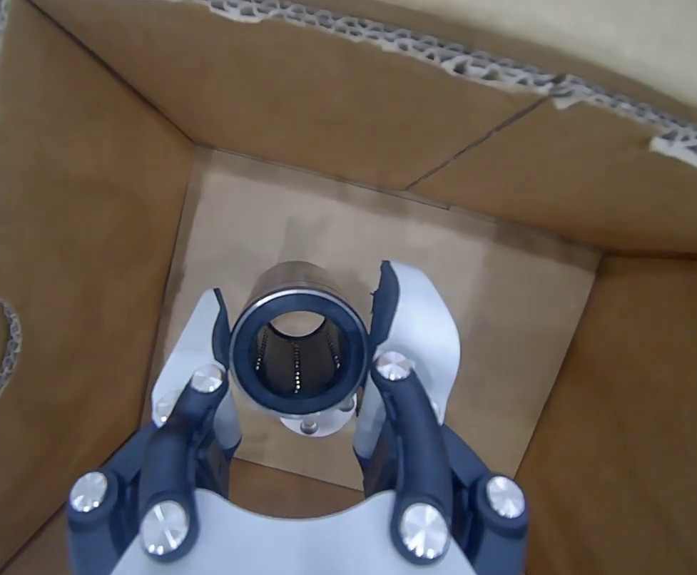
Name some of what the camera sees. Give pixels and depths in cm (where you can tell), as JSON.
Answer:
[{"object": "bare box floor", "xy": [505, 274], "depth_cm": 24.5}, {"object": "metal flanged bearing", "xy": [297, 352]}]

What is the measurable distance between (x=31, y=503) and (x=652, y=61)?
270mm

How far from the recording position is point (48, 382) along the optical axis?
0.13 m

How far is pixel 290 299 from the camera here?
0.341 feet

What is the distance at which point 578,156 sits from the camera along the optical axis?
0.12 meters

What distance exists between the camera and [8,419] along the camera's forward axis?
110mm

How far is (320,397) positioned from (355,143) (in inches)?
4.43

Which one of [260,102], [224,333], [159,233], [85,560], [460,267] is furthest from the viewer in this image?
[460,267]

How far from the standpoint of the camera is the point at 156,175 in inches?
6.98

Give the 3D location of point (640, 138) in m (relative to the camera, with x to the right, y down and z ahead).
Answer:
(0.079, -0.040, 0.097)

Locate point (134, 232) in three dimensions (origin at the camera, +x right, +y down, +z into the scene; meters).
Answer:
(-0.116, -0.030, 0.170)

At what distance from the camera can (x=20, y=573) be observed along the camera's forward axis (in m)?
0.12

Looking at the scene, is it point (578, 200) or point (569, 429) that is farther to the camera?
point (569, 429)

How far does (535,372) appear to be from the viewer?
25.5 cm

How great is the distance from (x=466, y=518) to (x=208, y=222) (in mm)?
219

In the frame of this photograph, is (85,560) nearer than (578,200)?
Yes

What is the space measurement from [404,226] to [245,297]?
12.0 cm

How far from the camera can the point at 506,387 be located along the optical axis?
0.837ft
